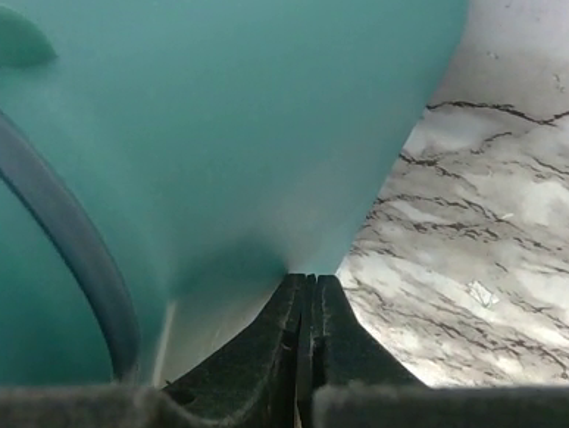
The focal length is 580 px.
Input: How far away does the spot at pixel (312, 11) sit from the point where this was shot? Report lengths in cm. A rough figure will do. Say it as you would aloud.
Output: Twelve centimetres
Input: Checking: how far is the spot at pixel (184, 75) from my camera right now? Report lengths in cm. A rough figure will do. Say it as you would aloud.
Output: Ten centimetres
Input: Tell me the distance from the viewpoint to the spot at pixel (8, 240). Report lengths in cm. A rough figure will do. Say it as you would aloud.
Output: Eight centimetres
Input: What depth does the camera see the spot at pixel (102, 69) at? Report lengths in cm. A rough figure will do. Say it as you would aloud.
Output: Nine centimetres
Input: How far into the scene is the spot at pixel (430, 234), counting from the camera? Report lengths in cm. A rough figure will do. Say it as you would aloud.
Output: Twenty centimetres
Input: Please give distance of the spot at pixel (184, 75) from the spot at pixel (58, 100). Report lengths in cm. A rough figure will do. Say it as you would aloud.
Output: Two centimetres
Input: Estimate, in the real 3D scene, the distance from the spot at pixel (115, 149) to the spot at pixel (312, 11). Report lengths in cm. A rough figure will do. Say it as you would aloud.
Output: Five centimetres
Input: Say how far the spot at pixel (430, 234) is from the spot at pixel (8, 240). Report lengths in cm. A rough figure will do. Say it as you would aloud.
Output: Fifteen centimetres
